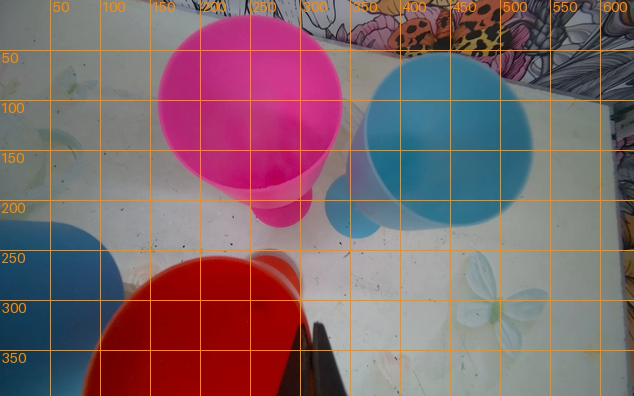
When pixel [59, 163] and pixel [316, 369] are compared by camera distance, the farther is pixel [59, 163].
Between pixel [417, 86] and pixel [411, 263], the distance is 0.19 m.
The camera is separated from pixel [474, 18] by 0.27 m.
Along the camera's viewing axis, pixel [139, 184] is 0.25 m out.
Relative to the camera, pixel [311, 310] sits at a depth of 0.25 m.
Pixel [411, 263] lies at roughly 0.26 m from the camera.
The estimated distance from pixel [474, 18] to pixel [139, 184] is 0.44 m.
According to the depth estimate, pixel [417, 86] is 0.13 m from the camera.
